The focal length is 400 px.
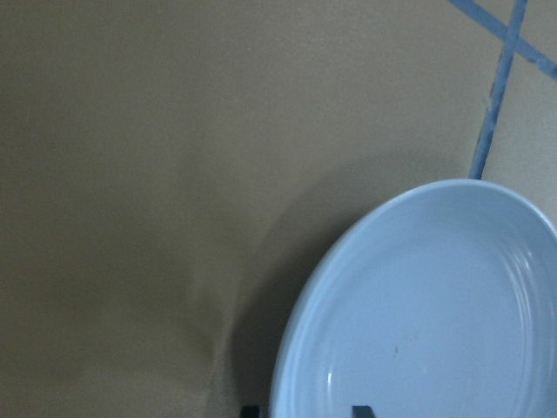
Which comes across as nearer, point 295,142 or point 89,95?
point 89,95

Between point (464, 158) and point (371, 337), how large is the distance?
0.11 meters

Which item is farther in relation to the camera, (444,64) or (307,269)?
(444,64)

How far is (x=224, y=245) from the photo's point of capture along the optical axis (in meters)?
0.17

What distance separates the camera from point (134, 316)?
0.16 meters

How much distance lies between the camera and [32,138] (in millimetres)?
142

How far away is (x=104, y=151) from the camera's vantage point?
151mm

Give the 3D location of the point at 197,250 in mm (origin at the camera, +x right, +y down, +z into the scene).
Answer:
(-34, 16, 167)

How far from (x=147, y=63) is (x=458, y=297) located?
0.639 ft

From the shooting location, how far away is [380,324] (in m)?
0.20

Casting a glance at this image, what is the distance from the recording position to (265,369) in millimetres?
180

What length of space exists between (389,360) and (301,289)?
0.209 ft

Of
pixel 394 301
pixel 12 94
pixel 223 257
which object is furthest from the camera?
pixel 394 301

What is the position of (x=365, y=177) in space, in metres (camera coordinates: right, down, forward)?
(0.042, -0.017, 0.198)

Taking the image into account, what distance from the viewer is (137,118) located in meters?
0.15

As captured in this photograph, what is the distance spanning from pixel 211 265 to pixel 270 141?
5.9 cm

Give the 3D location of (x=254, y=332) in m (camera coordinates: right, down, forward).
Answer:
(-0.011, 0.053, 0.178)

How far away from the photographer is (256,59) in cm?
17.4

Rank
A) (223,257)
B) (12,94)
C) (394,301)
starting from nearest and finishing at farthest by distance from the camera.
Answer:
(12,94)
(223,257)
(394,301)

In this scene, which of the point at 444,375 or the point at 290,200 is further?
the point at 444,375

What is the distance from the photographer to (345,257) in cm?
17.8

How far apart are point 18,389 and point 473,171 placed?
0.24 m

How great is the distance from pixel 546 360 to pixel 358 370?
0.13m
